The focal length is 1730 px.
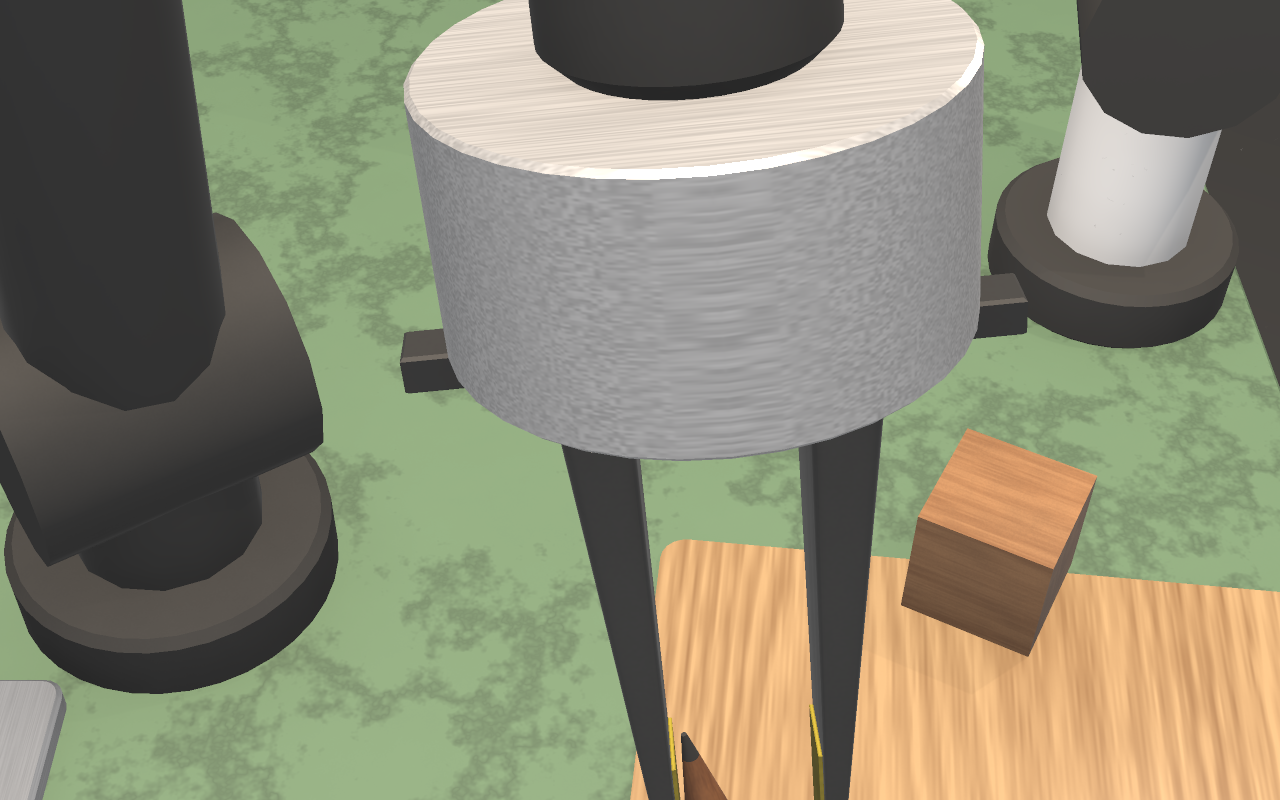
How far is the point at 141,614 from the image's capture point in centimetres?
68.8

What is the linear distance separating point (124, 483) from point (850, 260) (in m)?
0.475

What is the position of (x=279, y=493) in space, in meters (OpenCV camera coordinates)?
(-0.153, 0.040, 0.734)

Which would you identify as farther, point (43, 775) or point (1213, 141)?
point (1213, 141)

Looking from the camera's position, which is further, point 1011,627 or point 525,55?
point 1011,627

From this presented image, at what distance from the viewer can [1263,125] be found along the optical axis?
2.504 metres

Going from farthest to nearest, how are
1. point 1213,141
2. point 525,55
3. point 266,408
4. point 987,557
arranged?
point 1213,141 > point 987,557 > point 266,408 > point 525,55

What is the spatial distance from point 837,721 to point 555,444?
1.750 ft

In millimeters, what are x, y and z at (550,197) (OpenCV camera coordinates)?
(-10, -23, 201)

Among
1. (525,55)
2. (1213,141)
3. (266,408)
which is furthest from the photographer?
(1213,141)

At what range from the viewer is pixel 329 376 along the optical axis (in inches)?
32.89

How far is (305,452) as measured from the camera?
0.688 m

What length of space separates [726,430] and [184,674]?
52.7 cm

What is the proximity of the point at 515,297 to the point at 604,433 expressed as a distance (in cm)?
2.0

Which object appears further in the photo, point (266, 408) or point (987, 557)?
point (987, 557)

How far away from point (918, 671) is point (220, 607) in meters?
0.285

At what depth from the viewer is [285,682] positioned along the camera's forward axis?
708 millimetres

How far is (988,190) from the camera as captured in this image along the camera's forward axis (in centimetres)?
94.7

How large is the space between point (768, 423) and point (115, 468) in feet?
1.505

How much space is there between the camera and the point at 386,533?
0.765 meters

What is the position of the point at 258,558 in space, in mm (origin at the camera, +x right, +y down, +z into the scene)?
(-156, 65, 709)

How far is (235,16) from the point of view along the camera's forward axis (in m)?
1.058

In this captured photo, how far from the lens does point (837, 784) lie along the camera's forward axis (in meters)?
0.287
